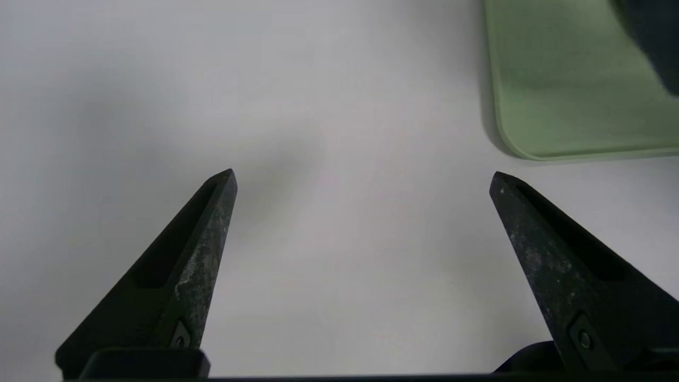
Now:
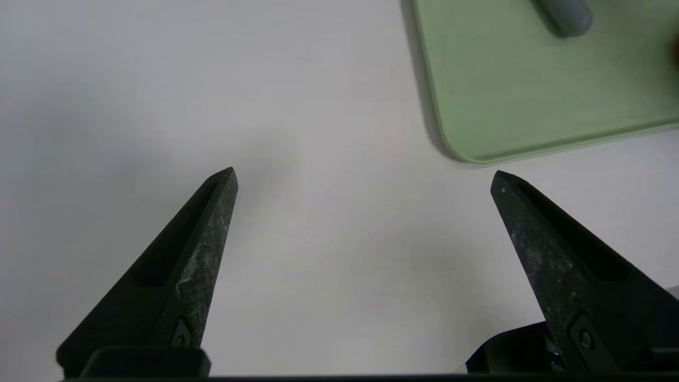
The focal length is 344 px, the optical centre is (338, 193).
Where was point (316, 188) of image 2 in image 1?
[363, 168]
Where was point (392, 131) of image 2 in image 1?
[448, 119]
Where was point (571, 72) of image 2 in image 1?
[647, 77]
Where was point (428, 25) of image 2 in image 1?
[497, 14]
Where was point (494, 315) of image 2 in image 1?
[535, 324]
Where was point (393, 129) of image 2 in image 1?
[449, 116]
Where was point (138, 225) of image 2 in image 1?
[183, 183]
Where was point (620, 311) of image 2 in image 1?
on the gripper
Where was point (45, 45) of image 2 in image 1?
[119, 0]
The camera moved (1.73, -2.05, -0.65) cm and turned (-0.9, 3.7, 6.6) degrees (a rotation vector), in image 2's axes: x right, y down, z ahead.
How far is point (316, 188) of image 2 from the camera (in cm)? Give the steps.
Match in image 1: (363, 168)
Lens distortion: small
Corrected for the turn = (363, 168) rotated by (0.9, -3.7, -6.6) degrees = (337, 161)
Disparity in y = 161 - 188 = -27 px
Pixels from centre = 161 - 193 = -32 px
Depth = (focal length · move down - pixels from centre · move ahead) / disparity = (344 · (-2.05) - (-32) · (-0.65)) / (-27) = (-705.2 - 20.8) / (-27) = -726 / (-27) = 26.9 cm
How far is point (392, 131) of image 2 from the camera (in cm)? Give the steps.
Match in image 1: (448, 119)
Lens distortion: small
Corrected for the turn = (448, 119) rotated by (0.9, -3.7, -6.6) degrees = (415, 104)
Disparity in y = 104 - 131 = -27 px
Pixels from centre = 104 - 193 = -89 px
Depth = (focal length · move down - pixels from centre · move ahead) / disparity = (344 · (-2.05) - (-89) · (-0.65)) / (-27) = (-705.2 - 57.85) / (-27) = -763.05 / (-27) = 28.3 cm
